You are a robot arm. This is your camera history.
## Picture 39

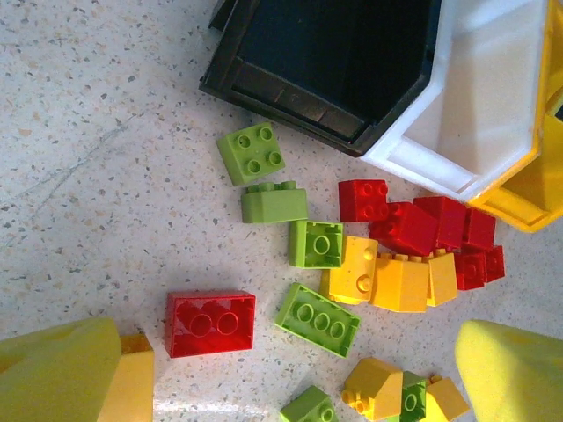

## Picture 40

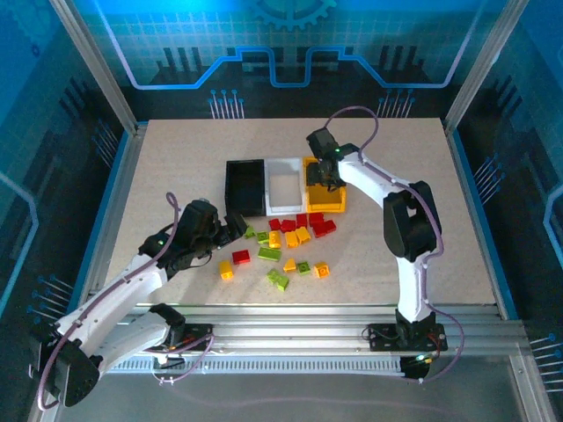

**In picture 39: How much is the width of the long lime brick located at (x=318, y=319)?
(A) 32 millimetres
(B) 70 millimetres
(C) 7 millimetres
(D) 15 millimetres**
(A) 32 millimetres

